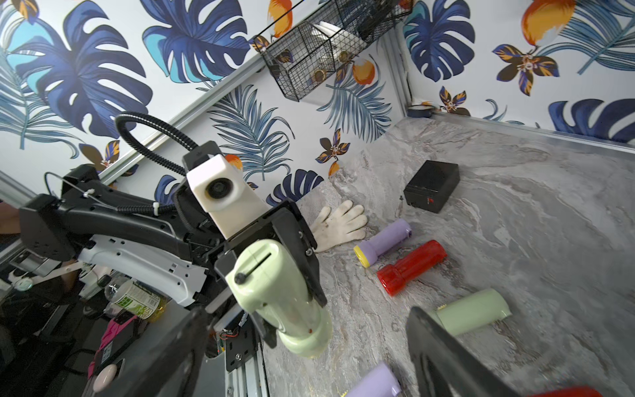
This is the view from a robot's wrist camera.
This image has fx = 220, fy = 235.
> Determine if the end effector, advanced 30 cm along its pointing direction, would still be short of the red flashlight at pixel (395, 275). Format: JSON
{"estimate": false}
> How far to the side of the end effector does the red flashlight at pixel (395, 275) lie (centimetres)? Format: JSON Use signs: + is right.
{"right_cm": 15.3}
